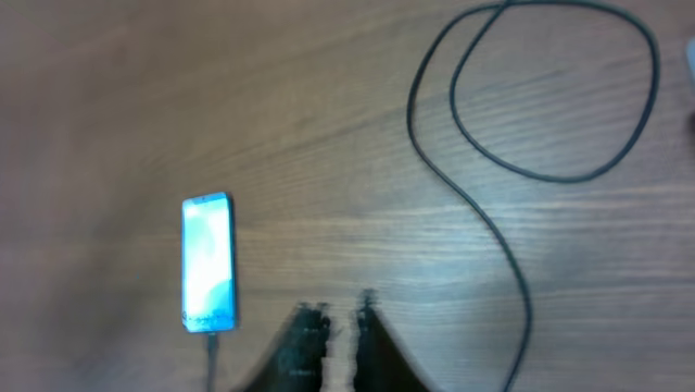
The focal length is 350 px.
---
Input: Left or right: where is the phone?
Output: Left.
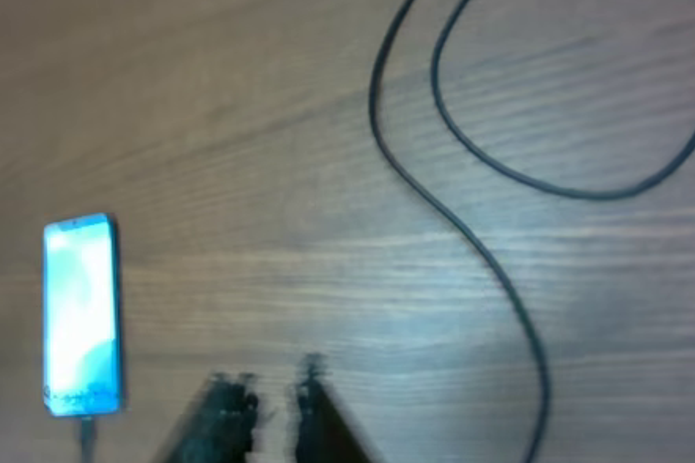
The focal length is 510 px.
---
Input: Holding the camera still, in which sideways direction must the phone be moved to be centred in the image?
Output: Right.
